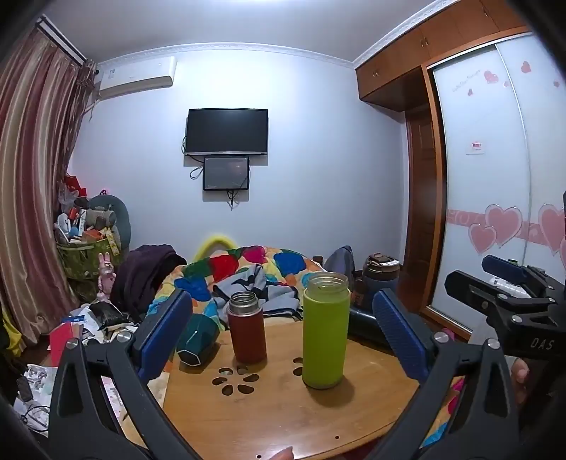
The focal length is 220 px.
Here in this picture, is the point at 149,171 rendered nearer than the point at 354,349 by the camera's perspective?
No

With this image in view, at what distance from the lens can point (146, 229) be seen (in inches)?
68.73

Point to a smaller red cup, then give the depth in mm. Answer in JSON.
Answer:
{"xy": [247, 327], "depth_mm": 321}

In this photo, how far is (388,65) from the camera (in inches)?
58.69

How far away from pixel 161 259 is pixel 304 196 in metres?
1.487

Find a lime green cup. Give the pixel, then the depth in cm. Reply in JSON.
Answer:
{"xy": [324, 331], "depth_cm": 25.1}

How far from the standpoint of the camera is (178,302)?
0.100 m

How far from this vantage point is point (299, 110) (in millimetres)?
1951

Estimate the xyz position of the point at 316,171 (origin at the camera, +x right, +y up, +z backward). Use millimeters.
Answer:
(327, 571, -2091)

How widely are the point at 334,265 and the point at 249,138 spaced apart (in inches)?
56.50

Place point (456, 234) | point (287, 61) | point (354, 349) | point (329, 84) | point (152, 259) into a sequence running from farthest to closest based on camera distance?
point (329, 84) > point (287, 61) > point (456, 234) > point (152, 259) > point (354, 349)

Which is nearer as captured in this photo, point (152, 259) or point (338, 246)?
point (152, 259)

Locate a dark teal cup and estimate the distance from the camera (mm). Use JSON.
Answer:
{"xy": [196, 340], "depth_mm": 326}

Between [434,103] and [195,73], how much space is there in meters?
2.164

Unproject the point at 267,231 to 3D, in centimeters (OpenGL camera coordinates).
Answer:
(-14.7, -2.7, -206.2)

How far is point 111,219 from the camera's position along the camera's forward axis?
1.465m

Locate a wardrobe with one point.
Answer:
(495,177)

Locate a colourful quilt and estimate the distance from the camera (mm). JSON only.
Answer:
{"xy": [224, 268], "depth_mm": 964}

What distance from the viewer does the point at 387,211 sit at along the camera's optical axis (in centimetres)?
239.1

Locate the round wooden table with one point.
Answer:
(283, 418)

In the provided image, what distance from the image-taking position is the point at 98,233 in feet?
4.262

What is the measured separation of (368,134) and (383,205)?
83.9 cm

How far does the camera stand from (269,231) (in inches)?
81.37
